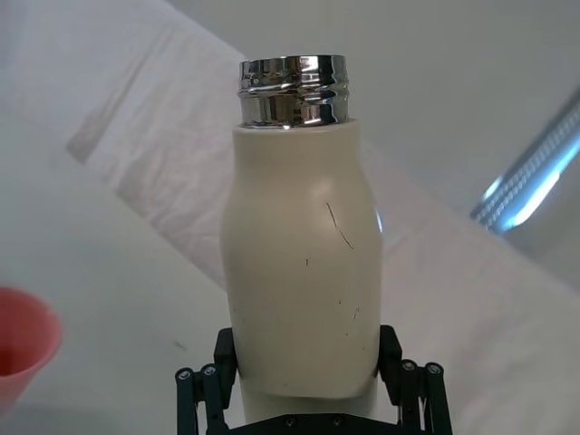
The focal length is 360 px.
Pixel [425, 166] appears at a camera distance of 75.2 centimeters.
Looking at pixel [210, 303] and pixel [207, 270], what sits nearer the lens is pixel [210, 303].
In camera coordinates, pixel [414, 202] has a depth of 53.3 centimeters.
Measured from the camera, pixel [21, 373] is 17.3 centimeters away.
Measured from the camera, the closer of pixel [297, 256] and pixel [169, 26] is pixel [297, 256].
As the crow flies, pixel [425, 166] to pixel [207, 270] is 49.2 centimeters.
